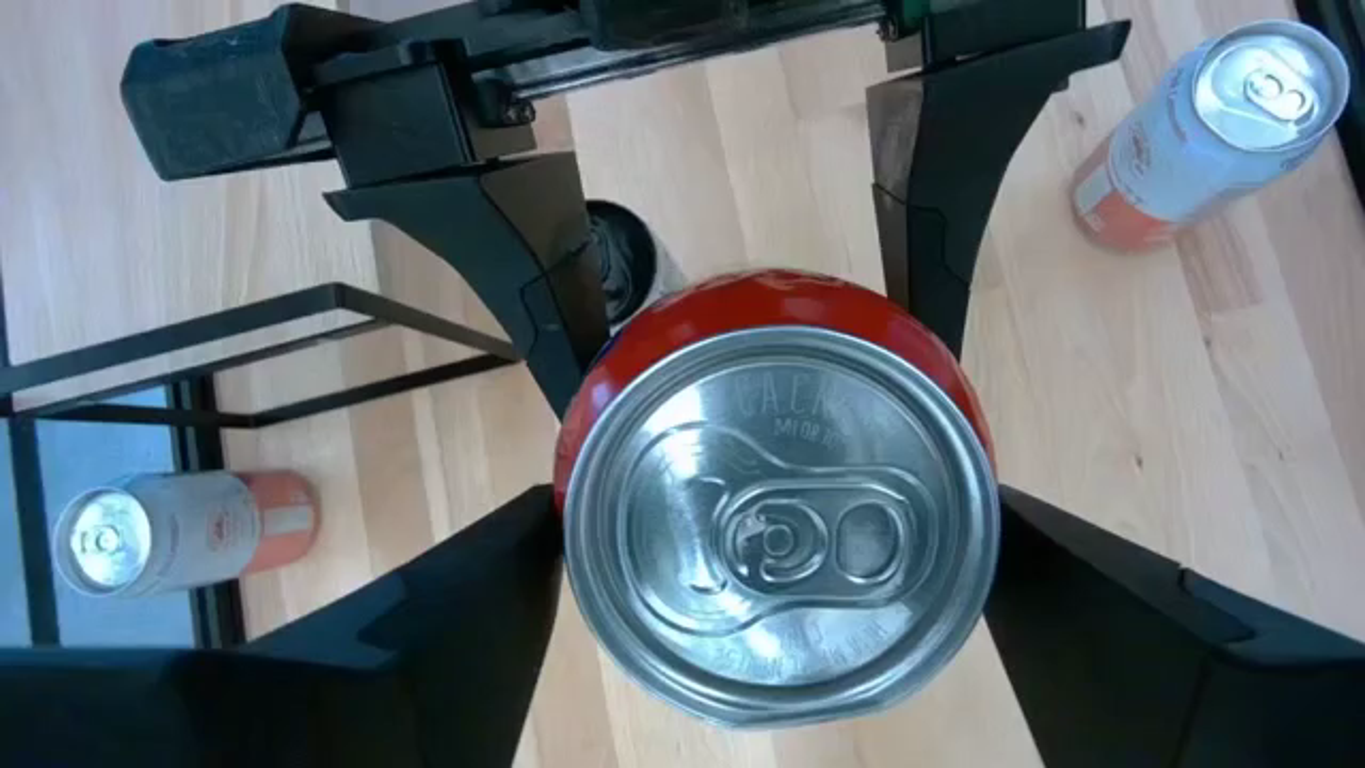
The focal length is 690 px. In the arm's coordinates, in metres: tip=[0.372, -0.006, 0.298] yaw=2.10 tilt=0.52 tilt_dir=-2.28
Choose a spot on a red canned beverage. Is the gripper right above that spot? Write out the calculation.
Red canned beverage: at (158, 532)
Spot straight below the gripper: (752, 511)
Gap right in the image ≈ -0.317 m
Gap up in the image ≈ -0.017 m
Image right, in the arm's axes = (cos(yaw), sin(yaw)) = (cos(2.10), sin(2.10)) = (-0.505, 0.863)
Image up, in the arm's axes = (-sin(yaw), cos(yaw)) = (-0.863, -0.505)
Move = gap right × image right + gap up × image up = -0.317 × (-0.505, 0.863) + (-0.017) × (-0.863, -0.505) = (0.175, -0.265) m
Goal = tip + move = (0.372, -0.006) + (0.175, -0.265) = (0.547, -0.271) m
Distance to move = √(0.175² + (-0.265)²) = 0.318 m
Lined up (within 0.02 m)? 0.318 ≥ 0.02, so no
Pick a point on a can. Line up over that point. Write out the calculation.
Can: at (1240, 114)
Spot straight below the gripper: (752, 511)
Gap right in the image ≈ 0.182 m
Gap up in the image ≈ 0.152 m
Image right, in the arm's axes = (cos(yaw), sin(yaw)) = (cos(2.10), sin(2.10)) = (-0.505, 0.863)
Image up, in the arm's axes = (-sin(yaw), cos(yaw)) = (-0.863, -0.505)
Move = gap right × image right + gap up × image up = 0.182 × (-0.505, 0.863) + 0.152 × (-0.863, -0.505) = (-0.223, 0.080) m
Goal = tip + move = (0.372, -0.006) + (-0.223, 0.080) = (0.149, 0.074) m
Distance to move = √((-0.223)² + 0.080²) = 0.237 m
Lined up to begin with (within 0.02 m)? 0.237 ≥ 0.02, so no
